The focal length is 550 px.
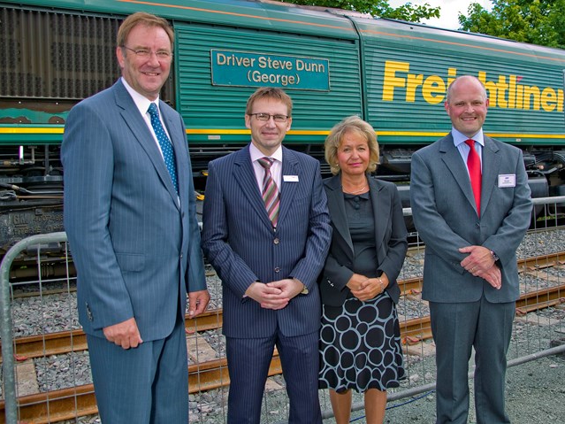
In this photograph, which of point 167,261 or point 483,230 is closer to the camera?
point 167,261

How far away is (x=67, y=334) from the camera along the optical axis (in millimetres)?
3969

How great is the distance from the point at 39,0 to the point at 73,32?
44 centimetres

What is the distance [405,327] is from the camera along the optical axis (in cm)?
430

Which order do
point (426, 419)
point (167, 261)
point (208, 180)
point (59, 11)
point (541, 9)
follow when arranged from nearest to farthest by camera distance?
point (167, 261) < point (208, 180) < point (426, 419) < point (59, 11) < point (541, 9)

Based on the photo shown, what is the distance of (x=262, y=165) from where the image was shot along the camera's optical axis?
105 inches

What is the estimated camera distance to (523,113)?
10183mm

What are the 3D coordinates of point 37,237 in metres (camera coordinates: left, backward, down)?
(1.09, -2.46, 0.11)

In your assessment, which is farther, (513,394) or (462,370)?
(513,394)

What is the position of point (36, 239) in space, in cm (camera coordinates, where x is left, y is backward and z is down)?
(109, -246, 12)

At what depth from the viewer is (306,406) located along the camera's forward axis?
256 cm

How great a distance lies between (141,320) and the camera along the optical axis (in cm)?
213

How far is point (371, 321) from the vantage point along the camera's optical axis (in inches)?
109

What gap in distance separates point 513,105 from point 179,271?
30.4 feet

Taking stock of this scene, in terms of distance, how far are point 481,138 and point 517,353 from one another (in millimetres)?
2187

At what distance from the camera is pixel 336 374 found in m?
2.73

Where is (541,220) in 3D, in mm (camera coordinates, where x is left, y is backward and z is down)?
(-4919, -10512, 168)

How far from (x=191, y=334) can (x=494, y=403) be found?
221cm

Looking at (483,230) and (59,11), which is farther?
(59,11)

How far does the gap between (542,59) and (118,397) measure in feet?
35.4

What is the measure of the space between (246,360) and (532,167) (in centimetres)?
932

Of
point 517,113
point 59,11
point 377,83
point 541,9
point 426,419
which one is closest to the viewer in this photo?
point 426,419

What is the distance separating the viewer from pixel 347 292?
9.04 ft
